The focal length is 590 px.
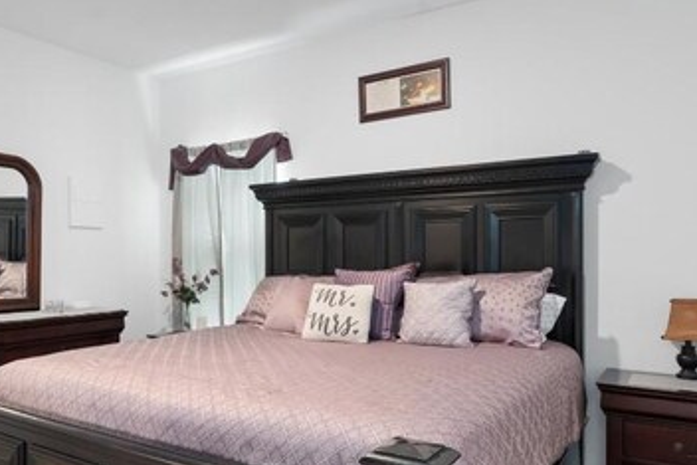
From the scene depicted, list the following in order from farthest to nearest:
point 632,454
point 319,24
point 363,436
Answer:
1. point 319,24
2. point 632,454
3. point 363,436

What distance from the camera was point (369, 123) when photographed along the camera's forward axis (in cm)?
385

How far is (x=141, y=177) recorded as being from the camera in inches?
182

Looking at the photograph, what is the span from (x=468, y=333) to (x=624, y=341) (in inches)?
34.2

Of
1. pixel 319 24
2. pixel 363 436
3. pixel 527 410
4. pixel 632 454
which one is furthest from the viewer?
pixel 319 24

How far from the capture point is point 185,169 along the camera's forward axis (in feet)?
14.8

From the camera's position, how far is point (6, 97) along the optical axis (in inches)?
145

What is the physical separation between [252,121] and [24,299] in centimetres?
200

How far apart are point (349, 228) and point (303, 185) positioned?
0.44 metres

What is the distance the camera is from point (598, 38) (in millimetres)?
3257

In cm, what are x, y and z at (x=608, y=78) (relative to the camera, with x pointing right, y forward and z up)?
(131, 322, 77)

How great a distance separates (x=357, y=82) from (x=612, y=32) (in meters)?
1.45

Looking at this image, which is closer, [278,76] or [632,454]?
[632,454]

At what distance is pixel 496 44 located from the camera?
3.51m

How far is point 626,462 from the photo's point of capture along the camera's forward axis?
2.62 m

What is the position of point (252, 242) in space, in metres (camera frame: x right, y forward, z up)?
(-0.72, 4.26, -0.08)

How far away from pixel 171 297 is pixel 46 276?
1.03 m

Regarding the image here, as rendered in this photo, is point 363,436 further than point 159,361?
No

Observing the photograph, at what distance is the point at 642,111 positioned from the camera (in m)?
3.13

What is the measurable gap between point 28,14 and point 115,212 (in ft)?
4.85

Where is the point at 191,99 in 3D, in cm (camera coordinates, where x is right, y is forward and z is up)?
(-126, 462, 104)

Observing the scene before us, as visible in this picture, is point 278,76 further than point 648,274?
Yes

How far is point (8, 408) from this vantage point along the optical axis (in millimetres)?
1916
